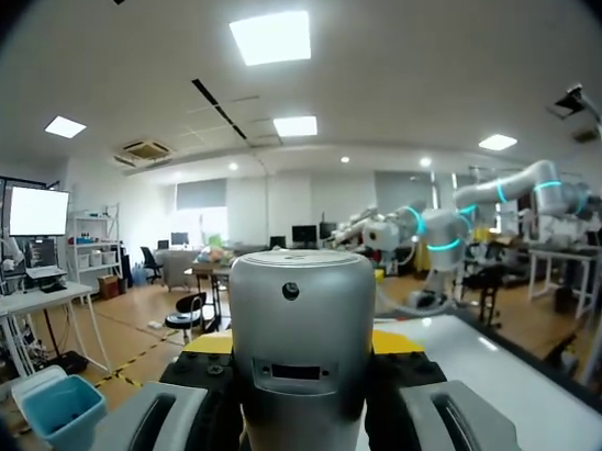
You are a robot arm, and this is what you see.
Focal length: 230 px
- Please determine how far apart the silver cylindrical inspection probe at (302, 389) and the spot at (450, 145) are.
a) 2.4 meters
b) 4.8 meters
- b
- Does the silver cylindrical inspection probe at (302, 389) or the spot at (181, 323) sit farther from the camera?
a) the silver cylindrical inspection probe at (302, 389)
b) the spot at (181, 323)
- b
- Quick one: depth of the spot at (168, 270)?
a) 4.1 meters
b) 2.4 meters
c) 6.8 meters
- a
